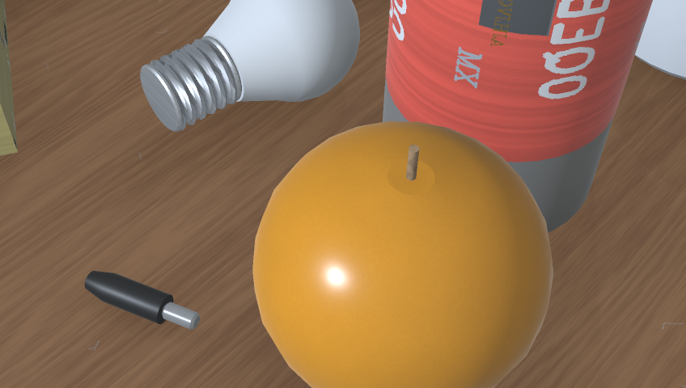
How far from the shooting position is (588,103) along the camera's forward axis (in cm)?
27.2

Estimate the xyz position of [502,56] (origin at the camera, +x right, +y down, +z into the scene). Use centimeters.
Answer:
(4.3, -3.7, 25.4)

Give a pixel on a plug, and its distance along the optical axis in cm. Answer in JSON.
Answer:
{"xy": [139, 299], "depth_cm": 28.7}

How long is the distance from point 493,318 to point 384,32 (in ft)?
0.60

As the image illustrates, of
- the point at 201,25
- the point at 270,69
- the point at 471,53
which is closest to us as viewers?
the point at 471,53

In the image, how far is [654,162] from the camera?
1.113 ft

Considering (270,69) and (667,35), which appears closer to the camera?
(270,69)

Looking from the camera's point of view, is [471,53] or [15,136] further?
[15,136]

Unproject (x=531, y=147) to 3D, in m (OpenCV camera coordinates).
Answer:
(0.056, -0.014, 0.279)

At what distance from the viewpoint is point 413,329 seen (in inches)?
8.74

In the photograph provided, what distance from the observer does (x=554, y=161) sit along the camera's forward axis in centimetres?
28.7

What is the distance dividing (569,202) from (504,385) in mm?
68

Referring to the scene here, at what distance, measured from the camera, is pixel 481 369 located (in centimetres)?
23.3

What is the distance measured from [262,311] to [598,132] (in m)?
0.12

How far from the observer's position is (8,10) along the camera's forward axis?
388 millimetres

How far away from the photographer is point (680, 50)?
1.157 feet

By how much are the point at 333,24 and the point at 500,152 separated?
0.08 m

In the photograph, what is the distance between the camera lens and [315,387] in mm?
248
